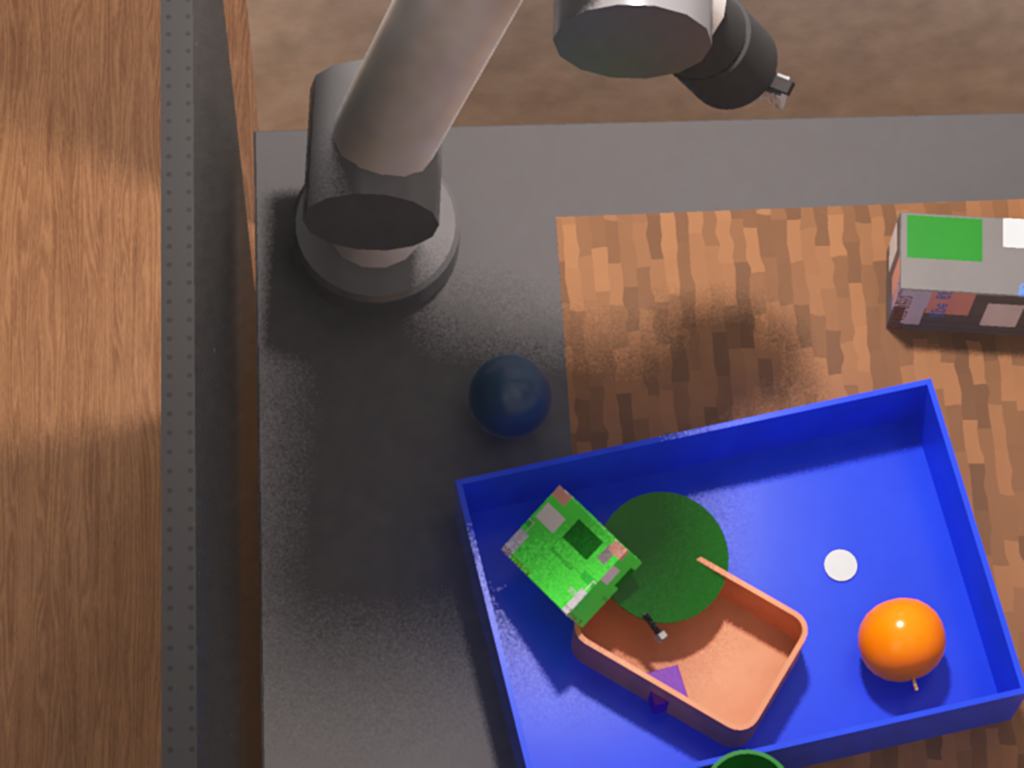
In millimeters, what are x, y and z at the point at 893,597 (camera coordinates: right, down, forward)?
(298, 167, 2490)

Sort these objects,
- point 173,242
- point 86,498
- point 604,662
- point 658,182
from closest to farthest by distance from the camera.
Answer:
point 173,242, point 604,662, point 658,182, point 86,498

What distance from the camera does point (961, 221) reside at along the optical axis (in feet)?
8.293

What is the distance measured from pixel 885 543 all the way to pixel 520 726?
34.4cm

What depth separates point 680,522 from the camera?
2.449 m

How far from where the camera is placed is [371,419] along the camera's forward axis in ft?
8.320

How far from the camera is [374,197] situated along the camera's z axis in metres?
2.385

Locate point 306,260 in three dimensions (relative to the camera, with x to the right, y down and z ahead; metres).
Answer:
(-0.164, -0.099, 2.548)

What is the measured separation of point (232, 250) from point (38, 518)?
0.758 m

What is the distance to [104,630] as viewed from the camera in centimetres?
311.9

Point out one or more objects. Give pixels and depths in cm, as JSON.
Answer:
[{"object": "bolt", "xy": [655, 628], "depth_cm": 242.2}, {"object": "box", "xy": [570, 556], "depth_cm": 240.9}]

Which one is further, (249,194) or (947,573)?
(249,194)

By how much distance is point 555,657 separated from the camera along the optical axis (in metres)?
2.464

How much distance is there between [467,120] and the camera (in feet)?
10.072

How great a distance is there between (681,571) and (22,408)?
0.990 metres

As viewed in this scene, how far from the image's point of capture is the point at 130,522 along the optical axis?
3161 mm

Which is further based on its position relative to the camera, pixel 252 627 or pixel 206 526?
pixel 252 627

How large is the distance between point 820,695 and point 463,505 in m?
0.313
